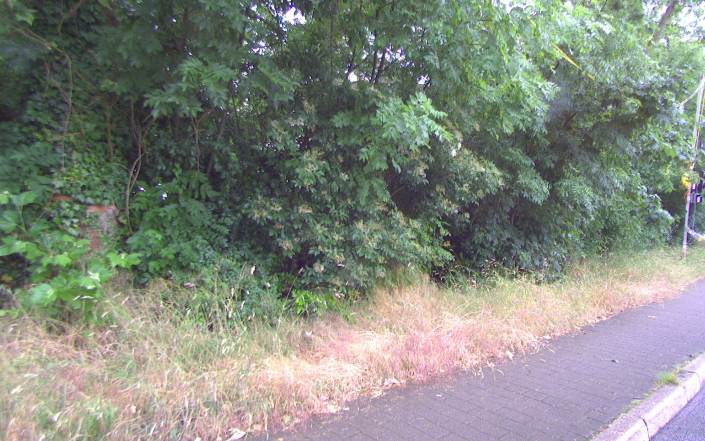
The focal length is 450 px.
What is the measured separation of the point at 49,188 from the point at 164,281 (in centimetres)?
122

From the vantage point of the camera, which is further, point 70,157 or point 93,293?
point 70,157

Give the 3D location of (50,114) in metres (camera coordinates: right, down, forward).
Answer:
(-2.51, -0.85, 3.85)

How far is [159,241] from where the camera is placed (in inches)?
173

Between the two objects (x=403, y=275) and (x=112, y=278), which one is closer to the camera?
(x=112, y=278)

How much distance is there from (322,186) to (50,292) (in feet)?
8.48

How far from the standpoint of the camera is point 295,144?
4.56 m

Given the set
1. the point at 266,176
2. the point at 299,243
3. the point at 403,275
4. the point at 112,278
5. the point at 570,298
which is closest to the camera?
the point at 112,278

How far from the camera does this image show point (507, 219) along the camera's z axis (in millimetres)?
9028

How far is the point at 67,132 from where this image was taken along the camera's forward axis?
3935 mm

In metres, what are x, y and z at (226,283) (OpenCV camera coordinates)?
(-1.20, 0.58, 4.34)

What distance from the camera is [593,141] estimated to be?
778 cm

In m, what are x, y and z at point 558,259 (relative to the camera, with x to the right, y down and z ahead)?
(4.31, 0.78, 9.38)

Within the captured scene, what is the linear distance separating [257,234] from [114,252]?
59.7 inches

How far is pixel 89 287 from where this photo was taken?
3.21 metres

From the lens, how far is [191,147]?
4.31m

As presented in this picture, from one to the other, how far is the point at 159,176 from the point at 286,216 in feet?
4.32

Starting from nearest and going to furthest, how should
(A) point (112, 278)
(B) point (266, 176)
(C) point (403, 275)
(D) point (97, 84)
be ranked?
(D) point (97, 84) → (A) point (112, 278) → (B) point (266, 176) → (C) point (403, 275)

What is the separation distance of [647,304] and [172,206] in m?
7.81

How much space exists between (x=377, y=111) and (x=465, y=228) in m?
4.70

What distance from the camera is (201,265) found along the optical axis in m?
4.42

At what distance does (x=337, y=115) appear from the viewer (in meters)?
4.40

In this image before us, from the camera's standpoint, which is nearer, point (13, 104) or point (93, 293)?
point (93, 293)
